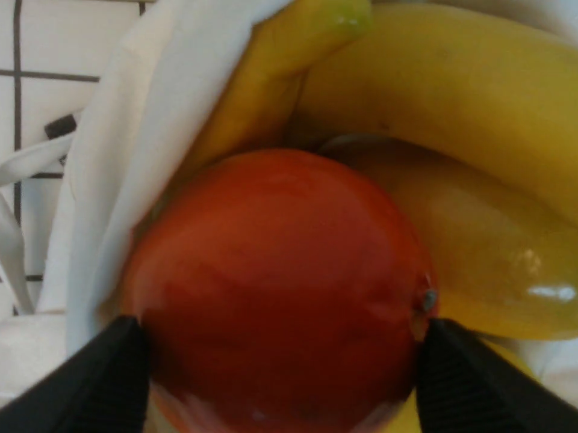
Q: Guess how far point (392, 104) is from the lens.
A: Approximately 0.15 m.
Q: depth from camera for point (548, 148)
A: Around 0.12 m.
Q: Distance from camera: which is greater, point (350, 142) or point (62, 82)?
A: The farther one is point (62, 82).
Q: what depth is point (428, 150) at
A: That's 0.16 m.
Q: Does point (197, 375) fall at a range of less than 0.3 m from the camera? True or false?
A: True.
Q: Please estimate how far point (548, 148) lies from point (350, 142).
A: Straight line: 0.06 m.
